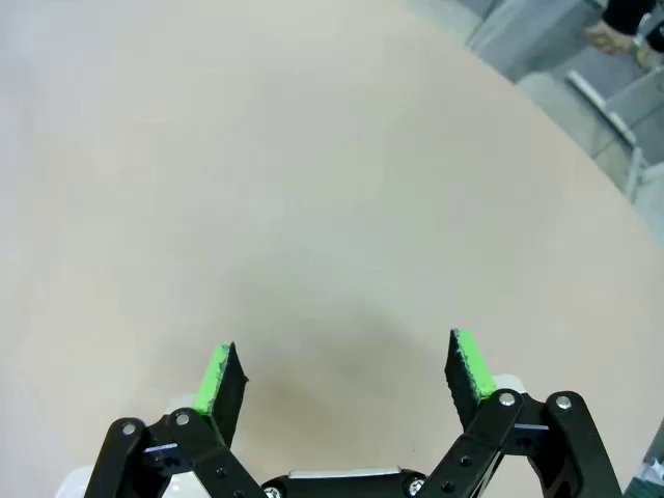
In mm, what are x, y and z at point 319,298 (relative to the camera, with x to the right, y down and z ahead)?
(-9, 27, 246)

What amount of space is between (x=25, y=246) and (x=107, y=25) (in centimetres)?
20.1

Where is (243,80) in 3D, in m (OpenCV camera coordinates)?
(-0.067, -0.131, 0.255)

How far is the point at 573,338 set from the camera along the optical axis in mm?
271

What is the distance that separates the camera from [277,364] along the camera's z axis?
238 millimetres

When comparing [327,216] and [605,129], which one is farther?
[605,129]

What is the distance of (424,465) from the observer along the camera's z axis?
0.24 m

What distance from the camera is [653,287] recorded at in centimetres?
29.3

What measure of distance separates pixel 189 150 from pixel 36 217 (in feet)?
0.44

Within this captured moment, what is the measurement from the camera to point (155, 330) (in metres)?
0.23

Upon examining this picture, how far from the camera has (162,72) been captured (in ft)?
0.81

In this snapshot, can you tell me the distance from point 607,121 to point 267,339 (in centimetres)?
178.7

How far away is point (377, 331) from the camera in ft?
0.82

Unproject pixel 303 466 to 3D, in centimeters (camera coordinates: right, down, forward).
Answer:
(-2.0, 14.5, 23.3)

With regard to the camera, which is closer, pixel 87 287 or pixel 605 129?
pixel 87 287

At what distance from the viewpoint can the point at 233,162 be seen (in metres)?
0.25

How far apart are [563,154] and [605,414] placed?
25.0 centimetres

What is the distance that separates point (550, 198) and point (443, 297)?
134 millimetres

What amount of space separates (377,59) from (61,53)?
0.28 meters

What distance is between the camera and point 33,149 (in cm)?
22.7
